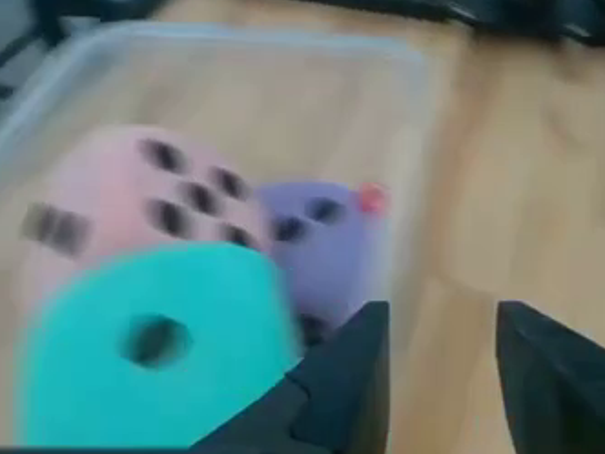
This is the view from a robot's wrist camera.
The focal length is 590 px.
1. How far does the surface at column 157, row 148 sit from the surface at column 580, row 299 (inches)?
10.4 in
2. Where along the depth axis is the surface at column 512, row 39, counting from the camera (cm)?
53.6 cm
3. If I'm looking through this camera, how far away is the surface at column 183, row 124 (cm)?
51.0 cm
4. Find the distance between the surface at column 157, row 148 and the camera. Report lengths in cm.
25.5 cm
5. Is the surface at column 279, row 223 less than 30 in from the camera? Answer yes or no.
yes
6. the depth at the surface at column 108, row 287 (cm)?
19.8 cm
